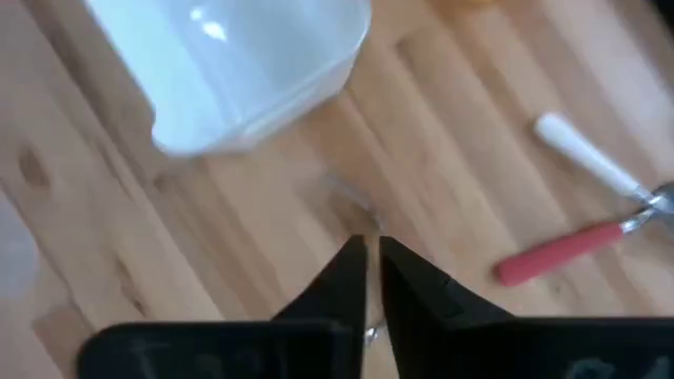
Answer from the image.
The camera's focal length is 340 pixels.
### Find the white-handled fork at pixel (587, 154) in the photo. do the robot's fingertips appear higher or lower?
Lower.

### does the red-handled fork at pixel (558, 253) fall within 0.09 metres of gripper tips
No.

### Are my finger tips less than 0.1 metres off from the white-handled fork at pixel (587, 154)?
No.

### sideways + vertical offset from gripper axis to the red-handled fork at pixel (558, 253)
Right 0.152 metres and down 0.079 metres.

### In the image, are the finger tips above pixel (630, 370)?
Yes.

